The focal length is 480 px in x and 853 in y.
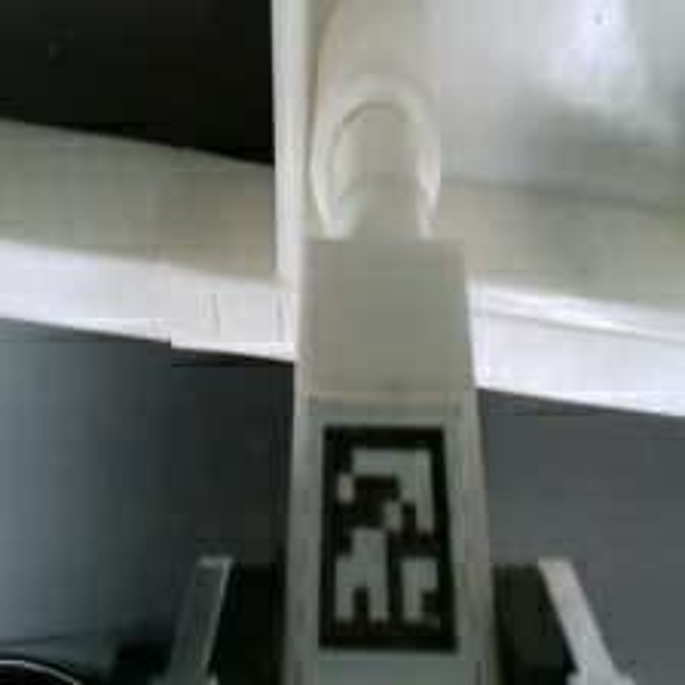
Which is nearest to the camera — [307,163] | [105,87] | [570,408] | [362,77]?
[362,77]

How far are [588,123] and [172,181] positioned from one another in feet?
0.42

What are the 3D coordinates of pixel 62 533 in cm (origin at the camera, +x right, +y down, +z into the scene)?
(-17.2, 6.7, 29.3)

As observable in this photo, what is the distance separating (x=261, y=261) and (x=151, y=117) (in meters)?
0.04

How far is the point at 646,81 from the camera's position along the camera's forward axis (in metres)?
0.14

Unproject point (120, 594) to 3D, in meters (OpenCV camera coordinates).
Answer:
(-0.154, 0.099, 0.331)

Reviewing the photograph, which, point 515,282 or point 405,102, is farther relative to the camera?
point 515,282

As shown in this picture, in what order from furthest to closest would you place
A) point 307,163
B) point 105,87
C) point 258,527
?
point 258,527, point 105,87, point 307,163

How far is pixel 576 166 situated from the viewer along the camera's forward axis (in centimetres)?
15.4

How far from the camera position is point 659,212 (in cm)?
16.0

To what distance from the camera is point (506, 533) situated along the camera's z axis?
0.27 metres

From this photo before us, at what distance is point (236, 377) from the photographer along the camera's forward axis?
0.710 ft

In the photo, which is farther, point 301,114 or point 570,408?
point 570,408

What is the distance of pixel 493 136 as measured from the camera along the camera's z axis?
15.0 cm

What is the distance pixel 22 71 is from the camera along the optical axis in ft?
0.49

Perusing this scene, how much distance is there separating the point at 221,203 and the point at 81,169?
0.04 m

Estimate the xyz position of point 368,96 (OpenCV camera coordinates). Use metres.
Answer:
(0.004, -0.028, 0.100)

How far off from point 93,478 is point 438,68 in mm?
222

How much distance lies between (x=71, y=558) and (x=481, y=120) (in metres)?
0.29

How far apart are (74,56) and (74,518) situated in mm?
191

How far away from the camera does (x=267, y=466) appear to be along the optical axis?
0.25m

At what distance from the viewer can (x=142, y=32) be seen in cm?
14.1
